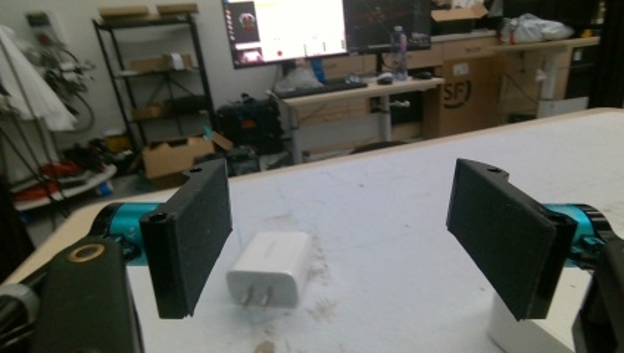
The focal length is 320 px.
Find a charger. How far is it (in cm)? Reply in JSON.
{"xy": [267, 275], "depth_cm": 19.9}
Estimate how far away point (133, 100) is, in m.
2.978
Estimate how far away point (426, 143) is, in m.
0.501
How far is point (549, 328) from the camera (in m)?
0.136
